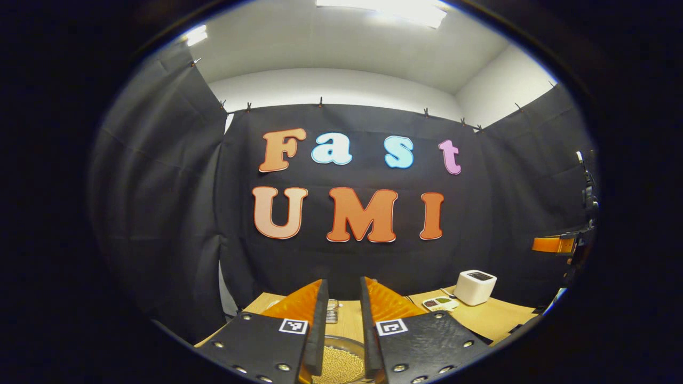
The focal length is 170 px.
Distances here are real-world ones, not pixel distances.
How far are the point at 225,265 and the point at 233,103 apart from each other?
157.6cm

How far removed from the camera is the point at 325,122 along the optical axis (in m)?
0.907

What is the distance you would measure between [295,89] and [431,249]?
1.768 m

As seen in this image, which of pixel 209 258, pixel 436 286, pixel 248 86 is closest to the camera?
pixel 209 258

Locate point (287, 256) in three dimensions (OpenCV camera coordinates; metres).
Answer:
(-0.290, 0.368, 0.820)

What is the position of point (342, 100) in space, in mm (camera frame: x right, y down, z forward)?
(2, -945, 1281)

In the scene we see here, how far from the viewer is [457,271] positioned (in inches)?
32.07

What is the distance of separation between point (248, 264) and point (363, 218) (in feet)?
2.408

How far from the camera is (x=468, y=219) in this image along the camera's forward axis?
34.01 inches

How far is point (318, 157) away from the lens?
869 mm

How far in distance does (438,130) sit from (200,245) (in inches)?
62.43

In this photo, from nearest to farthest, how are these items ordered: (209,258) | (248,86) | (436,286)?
1. (209,258)
2. (436,286)
3. (248,86)

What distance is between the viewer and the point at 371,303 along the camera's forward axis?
0.314 ft

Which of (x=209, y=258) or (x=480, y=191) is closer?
(x=209, y=258)

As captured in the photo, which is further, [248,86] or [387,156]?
[248,86]

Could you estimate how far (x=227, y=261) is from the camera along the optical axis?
72.3cm

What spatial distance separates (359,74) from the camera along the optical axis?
130.6 cm

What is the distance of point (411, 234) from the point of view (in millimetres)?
846

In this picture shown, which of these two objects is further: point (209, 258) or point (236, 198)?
point (236, 198)

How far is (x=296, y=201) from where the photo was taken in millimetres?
837

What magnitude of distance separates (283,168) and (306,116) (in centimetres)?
39.5

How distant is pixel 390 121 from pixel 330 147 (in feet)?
1.411

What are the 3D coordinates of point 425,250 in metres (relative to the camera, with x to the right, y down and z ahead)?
(0.471, 0.358, 0.836)
